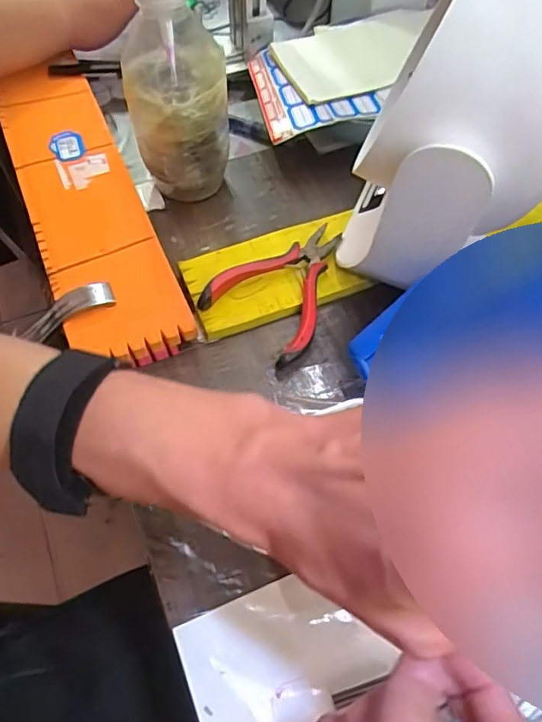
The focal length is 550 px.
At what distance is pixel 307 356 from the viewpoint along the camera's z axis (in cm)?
37.3

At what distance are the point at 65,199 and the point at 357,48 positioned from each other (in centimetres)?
32.7

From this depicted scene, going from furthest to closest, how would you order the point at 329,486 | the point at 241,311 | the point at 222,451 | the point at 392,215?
1. the point at 241,311
2. the point at 392,215
3. the point at 222,451
4. the point at 329,486

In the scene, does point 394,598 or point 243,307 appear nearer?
point 394,598

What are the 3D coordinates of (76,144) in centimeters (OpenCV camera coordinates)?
(-16.2, -18.1, 45.2)

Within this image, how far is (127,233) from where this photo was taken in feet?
1.318

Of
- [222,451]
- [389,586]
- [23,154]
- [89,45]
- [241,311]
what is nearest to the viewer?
[389,586]

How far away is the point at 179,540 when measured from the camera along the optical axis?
31.9cm

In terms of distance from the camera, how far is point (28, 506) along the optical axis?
989 mm

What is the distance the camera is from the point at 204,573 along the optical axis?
1.024 ft

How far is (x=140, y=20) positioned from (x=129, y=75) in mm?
57

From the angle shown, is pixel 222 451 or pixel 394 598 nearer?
pixel 394 598

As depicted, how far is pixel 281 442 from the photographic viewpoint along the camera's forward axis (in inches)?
8.09

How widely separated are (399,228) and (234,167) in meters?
0.207

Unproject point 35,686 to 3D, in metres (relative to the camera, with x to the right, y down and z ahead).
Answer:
(-0.160, 0.221, 0.380)

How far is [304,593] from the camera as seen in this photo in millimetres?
307

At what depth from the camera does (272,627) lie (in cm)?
30.1

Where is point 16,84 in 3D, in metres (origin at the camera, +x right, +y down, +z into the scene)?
(-0.225, -0.244, 0.477)

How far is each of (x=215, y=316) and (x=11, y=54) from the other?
0.311 m

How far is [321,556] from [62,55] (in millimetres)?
511

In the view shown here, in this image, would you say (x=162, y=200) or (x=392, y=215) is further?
(x=162, y=200)

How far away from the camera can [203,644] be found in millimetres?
297

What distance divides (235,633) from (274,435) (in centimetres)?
15.2
